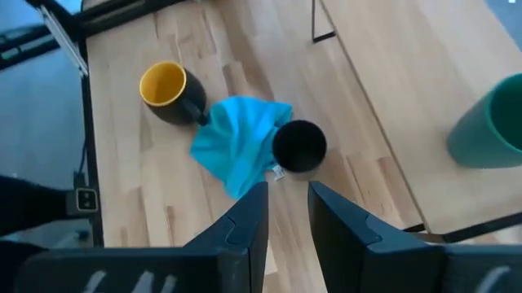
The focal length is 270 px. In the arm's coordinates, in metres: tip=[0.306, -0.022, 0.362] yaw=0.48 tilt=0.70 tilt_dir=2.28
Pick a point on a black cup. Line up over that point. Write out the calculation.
Black cup: at (298, 146)
Spot straight below the gripper: (312, 224)
Gap right in the picture ≈ -0.017 m
Gap up in the picture ≈ 0.121 m
Picture right, in the arm's axes = (cos(yaw), sin(yaw)) = (cos(0.48), sin(0.48)) = (0.887, 0.462)
Picture up, in the arm's axes = (-sin(yaw), cos(yaw)) = (-0.462, 0.887)
Move = gap right × picture right + gap up × picture up = -0.017 × (0.887, 0.462) + 0.121 × (-0.462, 0.887) = (-0.071, 0.099) m
New position = tip + move = (0.306, -0.022) + (-0.071, 0.099) = (0.235, 0.077) m
Distance to move = √((-0.071)² + 0.099²) = 0.122 m
Lined up before the move (within 0.02 m)? 0.122 ≥ 0.02, so no
